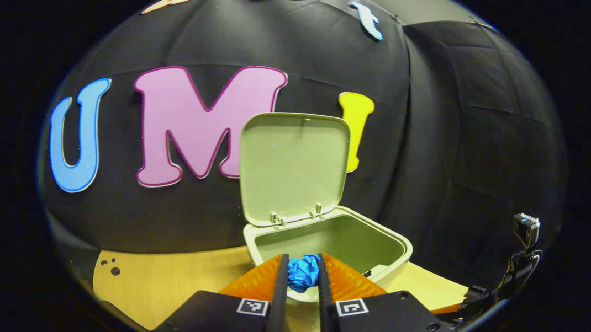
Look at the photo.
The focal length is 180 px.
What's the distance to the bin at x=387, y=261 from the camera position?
Roughly 21.5 cm.
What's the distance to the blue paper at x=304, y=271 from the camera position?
Roughly 10.6 cm.
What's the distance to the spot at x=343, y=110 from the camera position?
Roughly 46.1 cm.
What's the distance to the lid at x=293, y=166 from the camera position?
Roughly 26.6 cm.
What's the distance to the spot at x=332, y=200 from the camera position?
Roughly 31.6 cm.
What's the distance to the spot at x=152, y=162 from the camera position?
Roughly 30.5 cm.
